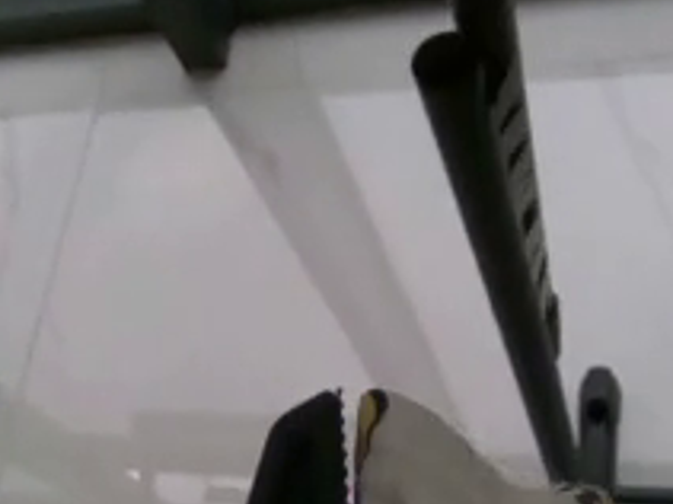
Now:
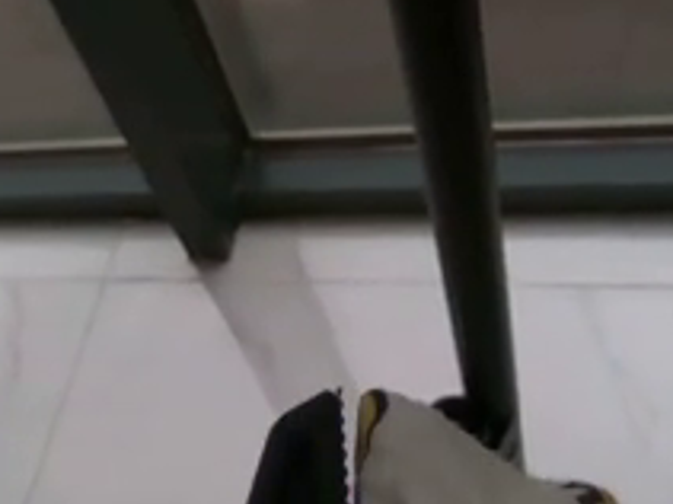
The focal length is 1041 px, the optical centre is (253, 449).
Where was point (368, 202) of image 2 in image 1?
out of view
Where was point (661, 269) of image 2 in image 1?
out of view
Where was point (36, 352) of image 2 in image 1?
[33, 185]
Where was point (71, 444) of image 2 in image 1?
[76, 275]
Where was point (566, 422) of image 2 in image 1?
[589, 208]
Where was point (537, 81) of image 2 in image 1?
out of view
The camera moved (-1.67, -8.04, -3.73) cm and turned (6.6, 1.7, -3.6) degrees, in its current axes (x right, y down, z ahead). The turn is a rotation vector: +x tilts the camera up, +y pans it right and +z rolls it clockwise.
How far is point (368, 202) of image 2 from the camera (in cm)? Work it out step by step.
Same point in image 1: out of view, so can't triangulate
Depth by eye ~ 141.6 cm
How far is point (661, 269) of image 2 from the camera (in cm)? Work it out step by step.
Same point in image 1: out of view, so can't triangulate
Depth by eye ~ 127.2 cm
